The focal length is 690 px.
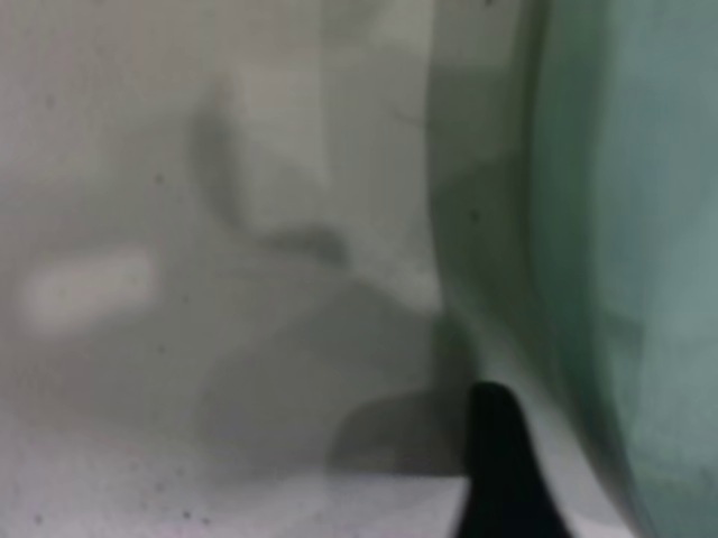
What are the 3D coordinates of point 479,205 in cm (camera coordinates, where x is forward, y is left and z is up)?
(12.3, -2.0, 1.3)

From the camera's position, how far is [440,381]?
0.129 meters

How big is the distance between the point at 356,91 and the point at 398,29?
1.2 cm

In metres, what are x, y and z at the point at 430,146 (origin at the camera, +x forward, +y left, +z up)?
(0.116, -0.011, 0.022)

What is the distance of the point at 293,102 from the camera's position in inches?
4.03

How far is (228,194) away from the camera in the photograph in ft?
0.331

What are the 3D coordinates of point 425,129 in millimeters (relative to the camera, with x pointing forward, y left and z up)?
(114, -10, 25)

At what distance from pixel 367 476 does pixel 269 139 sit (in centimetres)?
6.5

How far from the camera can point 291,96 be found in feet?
0.334

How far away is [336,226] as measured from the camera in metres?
0.111

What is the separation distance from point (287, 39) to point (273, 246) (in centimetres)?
3.0

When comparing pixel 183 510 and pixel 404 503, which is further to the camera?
pixel 404 503

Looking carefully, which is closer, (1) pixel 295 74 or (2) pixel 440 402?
(1) pixel 295 74

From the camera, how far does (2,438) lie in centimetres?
9.4

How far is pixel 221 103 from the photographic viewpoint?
0.097m

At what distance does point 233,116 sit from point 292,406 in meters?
0.049

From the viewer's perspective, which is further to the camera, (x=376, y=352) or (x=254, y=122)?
(x=376, y=352)

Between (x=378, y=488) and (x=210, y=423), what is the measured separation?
1.48 inches

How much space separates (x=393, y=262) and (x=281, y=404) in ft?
0.100

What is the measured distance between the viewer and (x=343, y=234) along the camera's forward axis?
0.112m

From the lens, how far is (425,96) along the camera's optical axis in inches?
4.44
